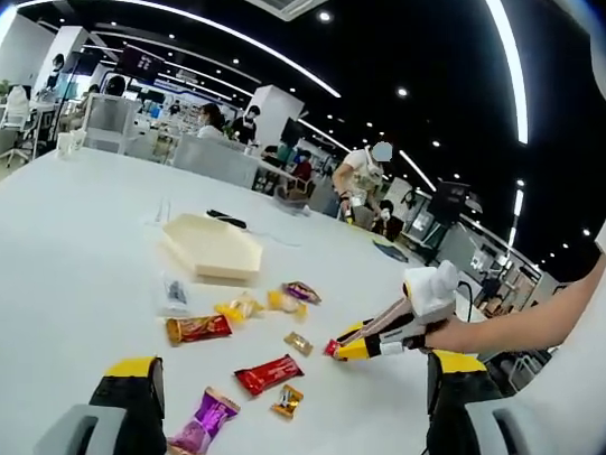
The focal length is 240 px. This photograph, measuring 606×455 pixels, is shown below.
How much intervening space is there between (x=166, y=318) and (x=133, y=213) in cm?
31.0

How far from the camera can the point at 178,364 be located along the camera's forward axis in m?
0.197

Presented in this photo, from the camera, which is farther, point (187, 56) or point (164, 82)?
point (164, 82)

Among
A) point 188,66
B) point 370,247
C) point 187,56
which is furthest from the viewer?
point 188,66

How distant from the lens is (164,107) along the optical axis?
4.817 m

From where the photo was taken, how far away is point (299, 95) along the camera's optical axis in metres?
5.275

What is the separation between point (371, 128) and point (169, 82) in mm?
5479

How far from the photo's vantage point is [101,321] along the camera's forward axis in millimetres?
180

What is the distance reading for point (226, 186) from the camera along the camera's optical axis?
1.035 m

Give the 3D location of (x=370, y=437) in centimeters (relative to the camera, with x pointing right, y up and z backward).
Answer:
(9.0, -25.8, -19.9)

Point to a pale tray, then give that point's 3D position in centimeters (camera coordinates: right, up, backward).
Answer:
(213, 249), at (-18.3, -4.3, -45.9)

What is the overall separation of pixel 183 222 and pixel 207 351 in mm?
306

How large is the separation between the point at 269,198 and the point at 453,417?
47.16 inches

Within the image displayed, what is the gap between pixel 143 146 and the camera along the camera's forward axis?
1987mm

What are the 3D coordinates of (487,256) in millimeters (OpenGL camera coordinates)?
(4294, -545, -4227)

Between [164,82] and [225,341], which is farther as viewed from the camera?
[164,82]

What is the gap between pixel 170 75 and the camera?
4.729 meters

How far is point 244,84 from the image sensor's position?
17.961 ft

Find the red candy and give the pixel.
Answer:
(332, 347)
